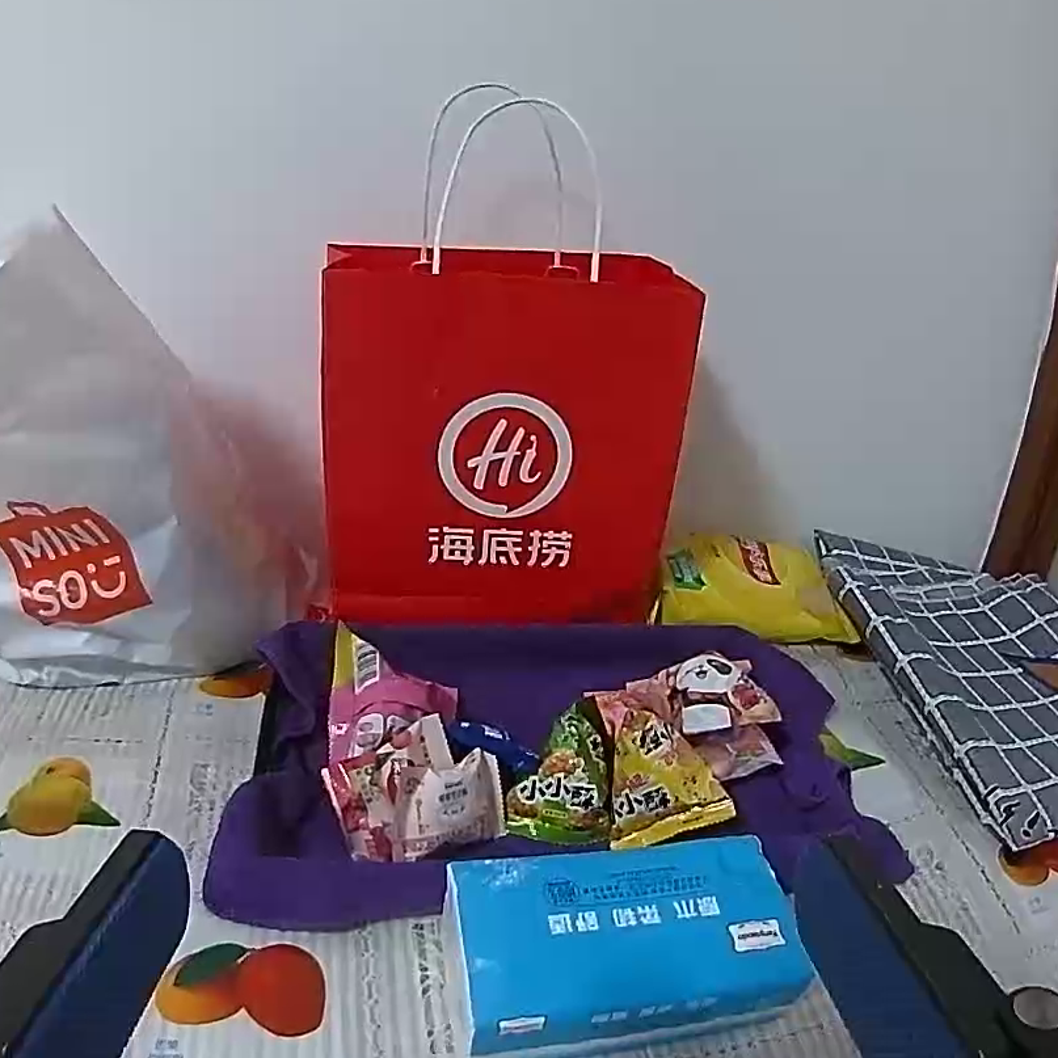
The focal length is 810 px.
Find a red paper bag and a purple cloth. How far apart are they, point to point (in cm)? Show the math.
Red paper bag: at (502, 396), depth: about 47.2 cm
Purple cloth: at (277, 864), depth: about 36.5 cm
Gap in the image plane: about 27.4 cm
Depth gap = 47.2 - 36.5 = 10.7 cm
Distance = sqrt(gap in the image plane^2 + depth gap^2) = sqrt(27.4^2 + 10.7^2) = 29.4 cm
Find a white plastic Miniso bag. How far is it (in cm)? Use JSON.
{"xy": [64, 485], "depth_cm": 40.4}
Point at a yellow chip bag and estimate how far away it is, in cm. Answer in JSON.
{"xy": [713, 580], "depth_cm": 60.1}
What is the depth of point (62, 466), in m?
0.39
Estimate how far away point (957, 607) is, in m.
0.65
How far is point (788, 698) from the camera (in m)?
0.52
